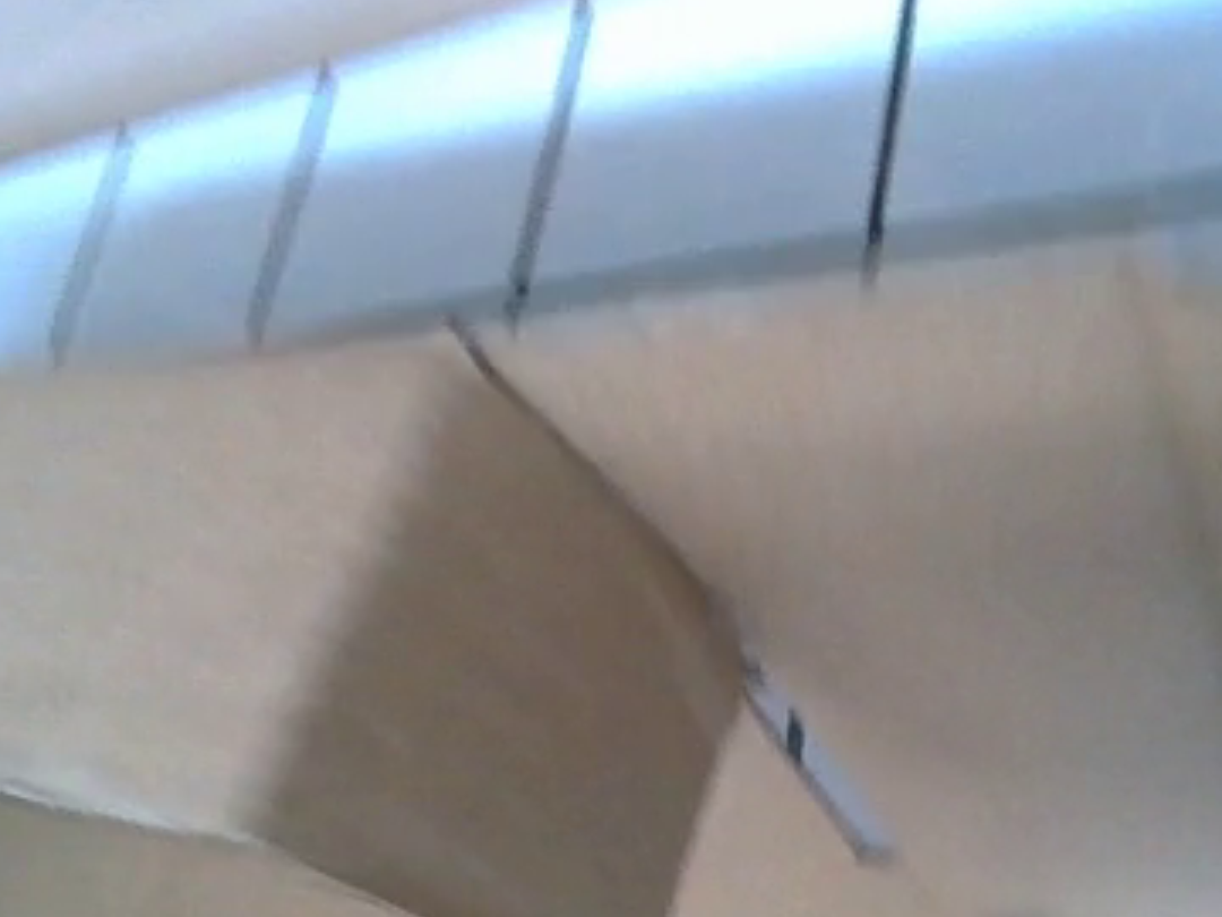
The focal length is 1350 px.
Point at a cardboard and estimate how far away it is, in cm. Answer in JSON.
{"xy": [310, 606], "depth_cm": 10.9}
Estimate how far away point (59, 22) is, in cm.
43.9
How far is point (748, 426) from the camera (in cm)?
11.6
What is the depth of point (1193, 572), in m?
0.114
